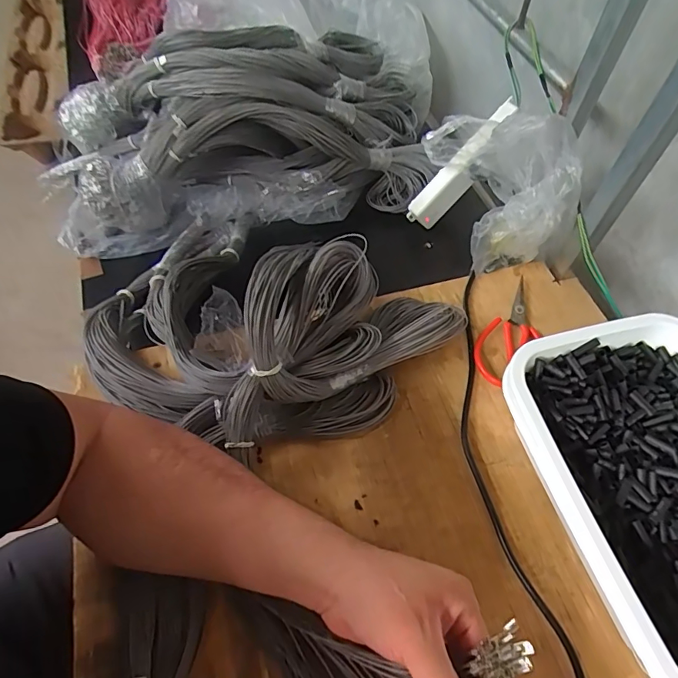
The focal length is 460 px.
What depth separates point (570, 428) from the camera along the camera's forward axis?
397 mm

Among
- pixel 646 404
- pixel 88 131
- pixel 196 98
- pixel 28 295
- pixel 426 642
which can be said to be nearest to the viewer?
pixel 426 642

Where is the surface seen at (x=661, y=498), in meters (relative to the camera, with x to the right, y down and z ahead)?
(0.281, 0.139, 0.384)

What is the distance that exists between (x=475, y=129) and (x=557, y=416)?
418mm

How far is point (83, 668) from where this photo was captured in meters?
0.359

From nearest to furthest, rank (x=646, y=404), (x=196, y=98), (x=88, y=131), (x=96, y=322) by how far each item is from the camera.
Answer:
1. (x=646, y=404)
2. (x=96, y=322)
3. (x=196, y=98)
4. (x=88, y=131)

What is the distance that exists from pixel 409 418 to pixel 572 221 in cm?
30.6

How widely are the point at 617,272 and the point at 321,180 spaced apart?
422 millimetres

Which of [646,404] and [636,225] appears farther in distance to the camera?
[636,225]

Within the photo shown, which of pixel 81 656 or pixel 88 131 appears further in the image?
pixel 88 131

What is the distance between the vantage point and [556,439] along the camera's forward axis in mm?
390

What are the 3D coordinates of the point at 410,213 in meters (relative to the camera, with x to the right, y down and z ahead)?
(0.107, -0.186, 0.679)

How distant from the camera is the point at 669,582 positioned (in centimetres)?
35.8

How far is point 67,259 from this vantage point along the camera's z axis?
1417 mm

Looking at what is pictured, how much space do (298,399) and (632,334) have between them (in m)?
0.337

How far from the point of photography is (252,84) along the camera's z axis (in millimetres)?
619

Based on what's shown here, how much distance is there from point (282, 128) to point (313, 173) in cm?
6.9

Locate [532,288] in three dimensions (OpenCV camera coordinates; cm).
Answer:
(24.4, -6.4, 56.9)

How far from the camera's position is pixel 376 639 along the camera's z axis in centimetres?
29.1

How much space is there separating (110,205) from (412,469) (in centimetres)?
50.1

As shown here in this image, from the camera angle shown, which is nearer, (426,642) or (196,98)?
(426,642)

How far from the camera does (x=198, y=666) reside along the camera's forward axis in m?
0.357

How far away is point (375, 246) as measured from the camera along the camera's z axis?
0.716 meters
